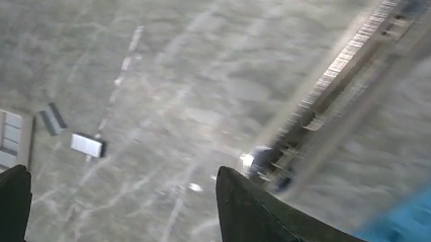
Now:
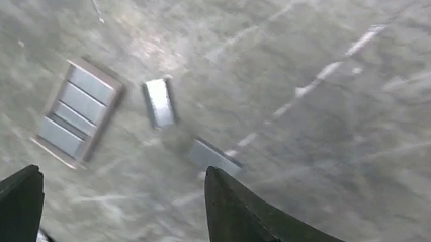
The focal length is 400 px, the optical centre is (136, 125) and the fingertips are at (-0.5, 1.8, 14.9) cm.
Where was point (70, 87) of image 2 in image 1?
[7, 127]
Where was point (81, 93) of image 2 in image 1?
[12, 128]
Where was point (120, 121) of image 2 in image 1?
[38, 139]
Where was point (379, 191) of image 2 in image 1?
[182, 129]
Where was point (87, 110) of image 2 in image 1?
[16, 137]
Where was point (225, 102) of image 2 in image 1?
[84, 105]
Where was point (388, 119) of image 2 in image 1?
[166, 80]
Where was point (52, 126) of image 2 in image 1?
[0, 154]
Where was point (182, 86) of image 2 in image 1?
[61, 104]
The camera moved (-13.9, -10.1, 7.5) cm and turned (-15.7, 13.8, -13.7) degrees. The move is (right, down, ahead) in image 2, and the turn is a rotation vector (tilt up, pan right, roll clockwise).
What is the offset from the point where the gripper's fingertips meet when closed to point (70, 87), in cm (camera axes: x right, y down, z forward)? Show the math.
Match in image 1: (7, 127)
Lens distortion: small
Corrected for the turn = (7, 127) rotated by (15.7, -13.8, 13.7) degrees = (-102, -41)
Shift in x = -102 − 70 = -172 px
Pixels from centre = -102 − 136 = -238 px
Depth = (focal length × move right − pixels from centre × move ahead) / shift = (400 × (-13.9) − (-238) × 7.5) / (-172) = (-5560 − (-1785)) / (-172) = -3775 / (-172) = 21.9 cm
Right of the camera = (x − centre x) × depth / focal length = (70 − 136) × 21.9 / 400 = -3.6 cm
Down from the camera = (y − centre y) × depth / focal length = (87 − 125) × 21.9 / 400 = -2.1 cm
Offset = (right, down, depth) − fingertips = (-3.6, -2.1, 21.9) − (-0.5, 1.8, 14.9) = (-3.1, -3.9, 7.0) cm
Between the fingers? no
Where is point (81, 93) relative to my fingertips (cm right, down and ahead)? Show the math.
Match in image 1: (12, 128)
Lens distortion: small
Corrected for the turn = (12, 128) rotated by (15.7, -13.8, 13.7) degrees = (-96, -38)
Shift in x = -96 − 81 = -177 px
Pixels from centre = -96 − 136 = -232 px
Depth = (focal length × move right − pixels from centre × move ahead) / shift = (400 × (-13.9) − (-232) × 7.5) / (-177) = (-5560 − (-1740)) / (-177) = -3820 / (-177) = 21.6 cm
Right of the camera = (x − centre x) × depth / focal length = (81 − 136) × 21.6 / 400 = -3.0 cm
Down from the camera = (y − centre y) × depth / focal length = (93 − 125) × 21.6 / 400 = -1.7 cm
Offset = (right, down, depth) − fingertips = (-3.0, -1.7, 21.6) − (-0.5, 1.8, 14.9) = (-2.5, -3.5, 6.7) cm
Between the fingers? no
